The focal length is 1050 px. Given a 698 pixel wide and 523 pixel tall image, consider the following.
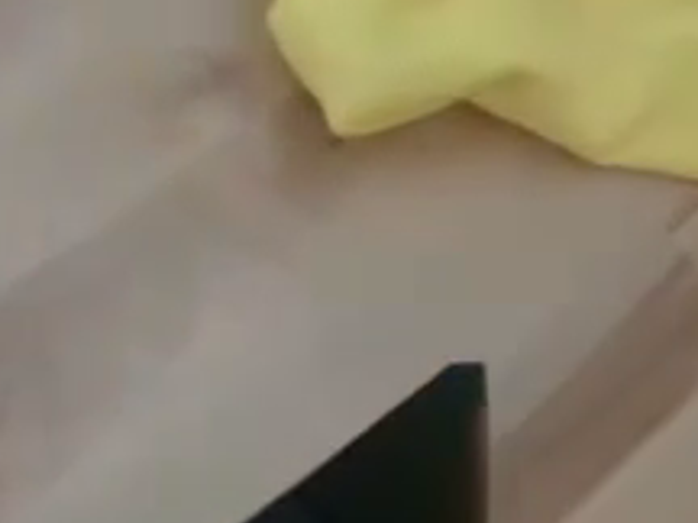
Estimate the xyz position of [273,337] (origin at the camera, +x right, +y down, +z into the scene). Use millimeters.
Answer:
(-18, 19, 268)

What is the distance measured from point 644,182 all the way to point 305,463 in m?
0.12

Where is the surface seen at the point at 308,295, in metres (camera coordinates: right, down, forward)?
(-0.009, 0.008, 0.271)

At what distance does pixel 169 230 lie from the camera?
0.27 meters

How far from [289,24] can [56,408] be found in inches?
4.20

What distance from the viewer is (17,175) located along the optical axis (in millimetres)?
269

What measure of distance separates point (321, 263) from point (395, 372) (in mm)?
34

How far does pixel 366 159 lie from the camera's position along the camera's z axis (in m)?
0.28

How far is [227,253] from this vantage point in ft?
0.89

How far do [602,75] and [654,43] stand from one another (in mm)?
20

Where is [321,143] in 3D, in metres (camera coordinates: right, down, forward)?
(-0.006, -0.031, 0.280)

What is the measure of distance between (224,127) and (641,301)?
121mm

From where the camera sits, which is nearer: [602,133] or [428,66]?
[428,66]

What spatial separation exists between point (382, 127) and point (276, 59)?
0.127 ft

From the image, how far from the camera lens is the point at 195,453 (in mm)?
261

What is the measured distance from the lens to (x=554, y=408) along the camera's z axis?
27.3 cm

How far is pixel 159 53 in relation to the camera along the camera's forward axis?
28.0cm

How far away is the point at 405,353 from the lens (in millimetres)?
271

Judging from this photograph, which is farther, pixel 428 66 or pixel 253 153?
pixel 253 153

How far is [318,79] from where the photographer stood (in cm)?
26.0
